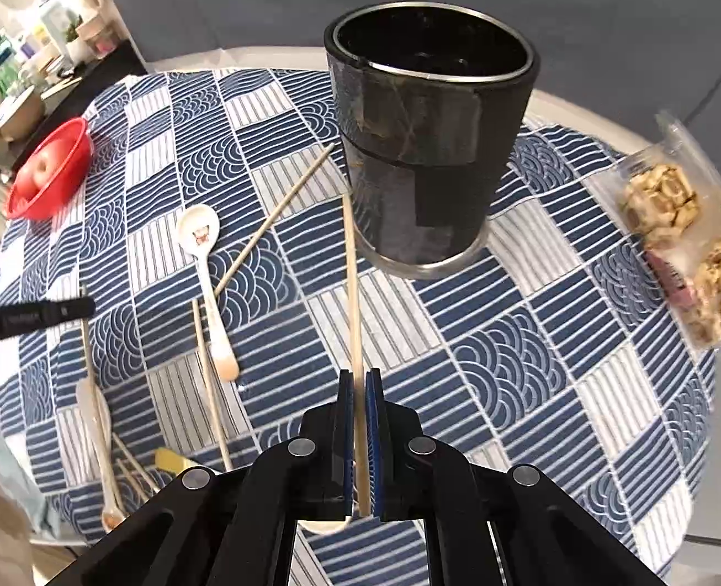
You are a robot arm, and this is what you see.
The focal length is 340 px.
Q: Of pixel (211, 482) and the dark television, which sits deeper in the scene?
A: There isn't a dark television in this view.
